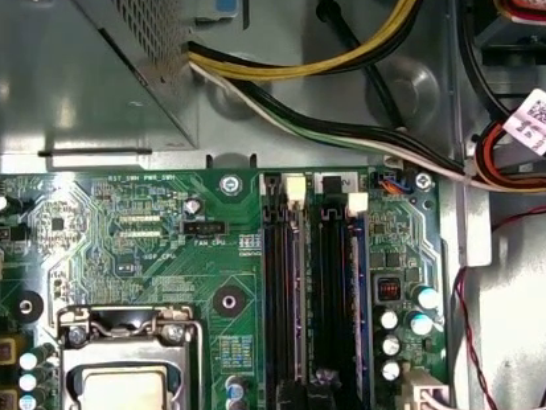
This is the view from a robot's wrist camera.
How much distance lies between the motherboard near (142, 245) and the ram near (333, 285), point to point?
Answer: It's about 2.8 in.
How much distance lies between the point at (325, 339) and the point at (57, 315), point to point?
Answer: It's about 3.8 in.
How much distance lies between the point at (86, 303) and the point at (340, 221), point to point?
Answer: It's about 3.9 in.
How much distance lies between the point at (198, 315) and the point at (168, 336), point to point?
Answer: It's about 0.5 in.
